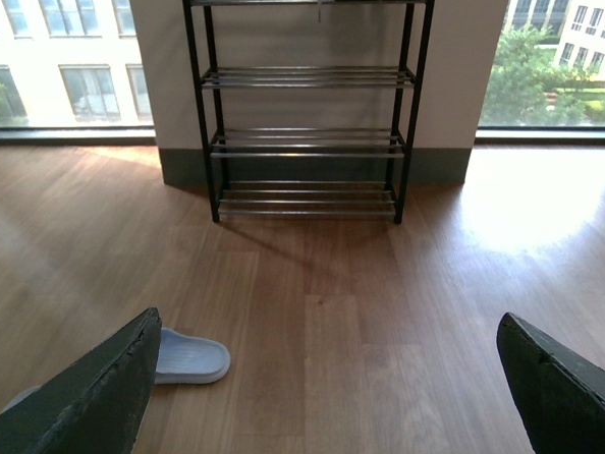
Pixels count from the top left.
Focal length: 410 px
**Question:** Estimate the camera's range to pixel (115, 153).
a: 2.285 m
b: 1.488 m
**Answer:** b

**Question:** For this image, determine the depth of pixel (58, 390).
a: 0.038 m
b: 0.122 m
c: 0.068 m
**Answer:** c

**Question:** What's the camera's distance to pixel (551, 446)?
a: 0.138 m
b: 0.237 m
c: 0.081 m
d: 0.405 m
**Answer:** c

